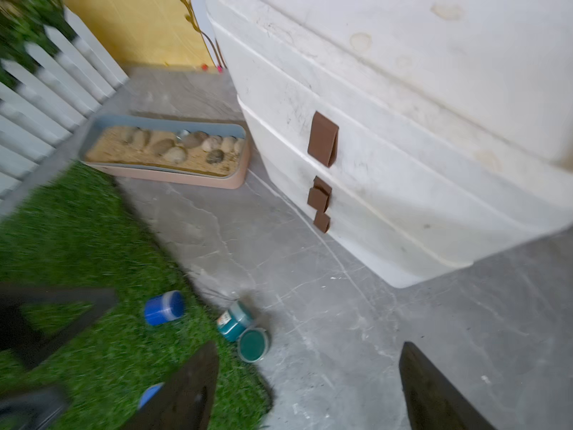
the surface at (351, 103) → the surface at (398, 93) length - 2.5 cm.
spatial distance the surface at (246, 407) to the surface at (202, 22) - 53.6 cm.
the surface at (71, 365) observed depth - 31.3 cm.
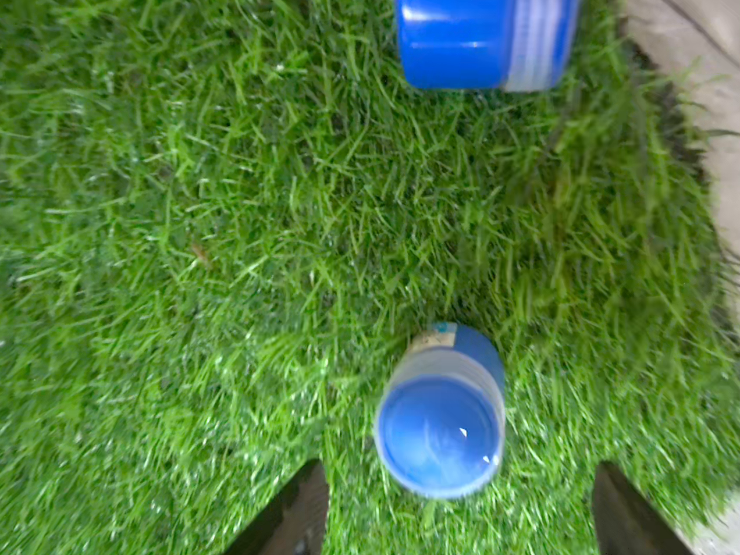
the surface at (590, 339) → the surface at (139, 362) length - 15.0 cm.
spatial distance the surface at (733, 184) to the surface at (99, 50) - 18.4 cm.
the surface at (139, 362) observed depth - 15.0 cm.
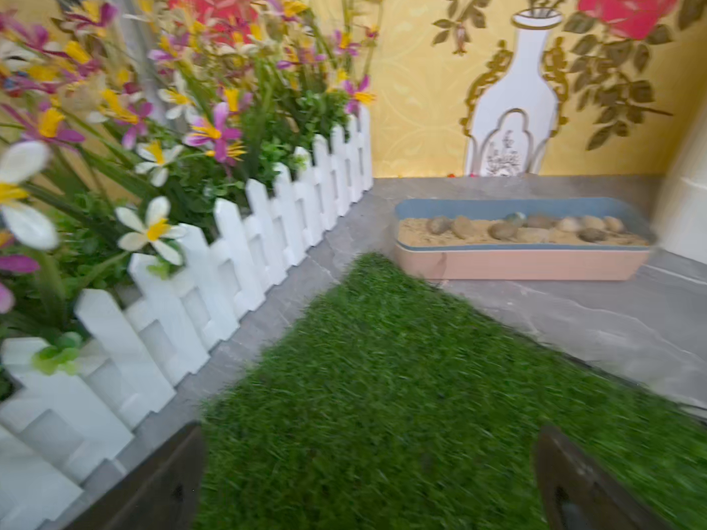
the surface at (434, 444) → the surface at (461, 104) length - 45.0 cm.
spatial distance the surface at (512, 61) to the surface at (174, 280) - 49.9 cm.
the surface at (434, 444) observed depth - 22.7 cm.
